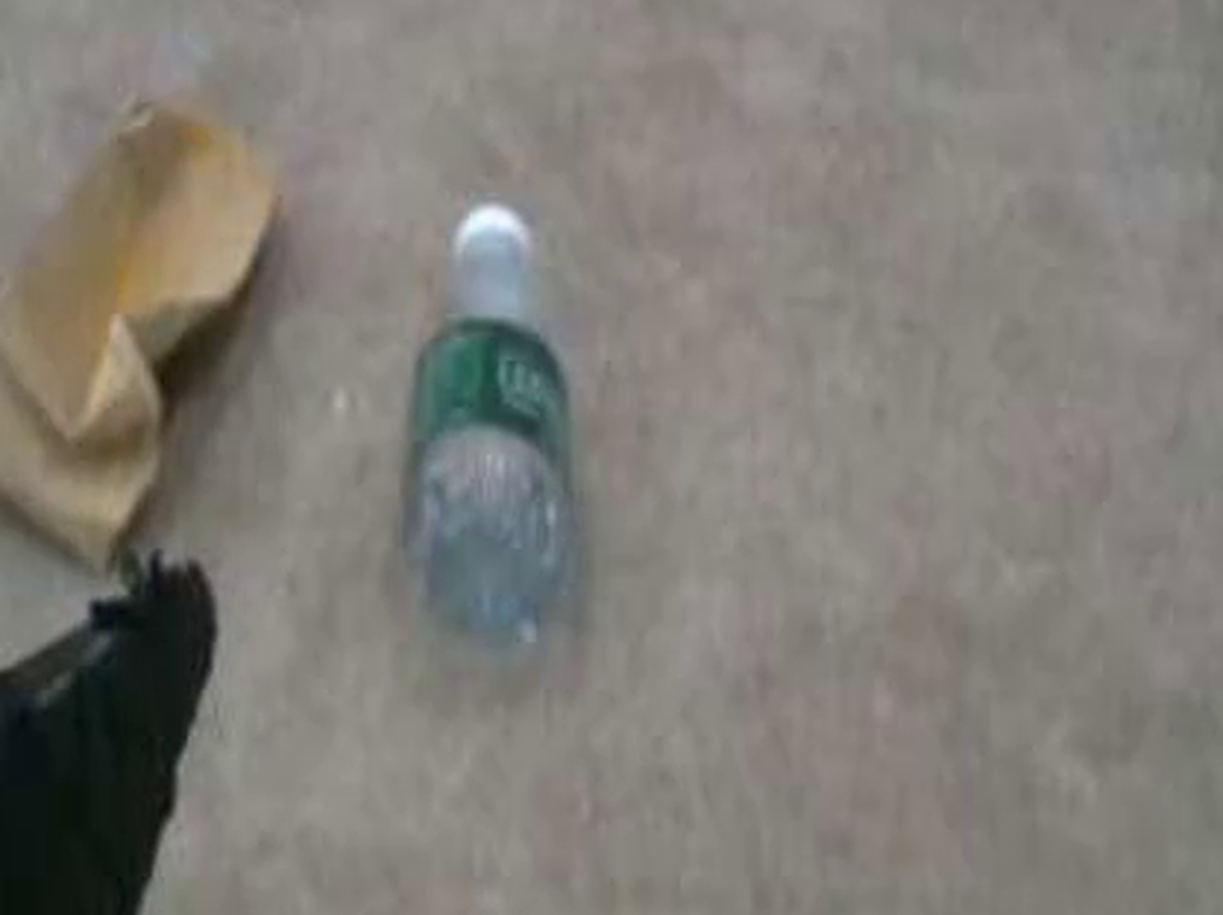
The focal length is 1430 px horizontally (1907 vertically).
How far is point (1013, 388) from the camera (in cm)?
56.7
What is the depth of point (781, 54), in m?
0.72
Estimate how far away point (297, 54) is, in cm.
71.9
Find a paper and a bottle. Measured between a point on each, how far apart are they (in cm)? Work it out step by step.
Paper: at (148, 247), depth ≈ 53.8 cm
Bottle: at (491, 417), depth ≈ 45.9 cm
Difference across the image ≈ 15.2 cm
Depth difference = 53.8 - 45.9 = 7.9 cm
Total distance = √(difference across the image² + depth difference²) = √(15.2² + 7.9²) = 17.1 cm
